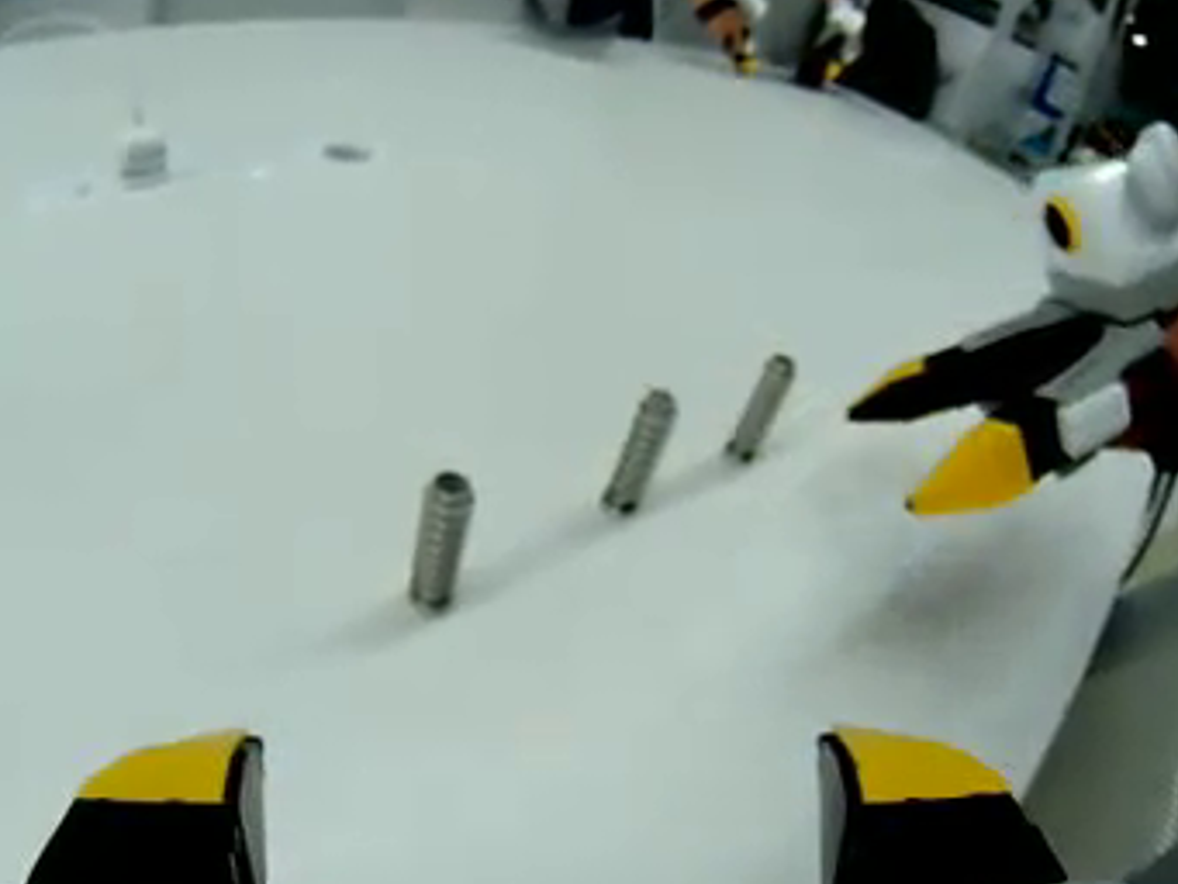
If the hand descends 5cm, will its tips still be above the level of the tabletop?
Yes.

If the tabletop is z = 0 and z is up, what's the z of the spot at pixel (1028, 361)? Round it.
Roughly 11cm.

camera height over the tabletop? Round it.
Roughly 21cm.

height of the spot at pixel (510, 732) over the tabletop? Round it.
Roughly 0cm.

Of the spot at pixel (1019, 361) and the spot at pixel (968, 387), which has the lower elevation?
The spot at pixel (968, 387).

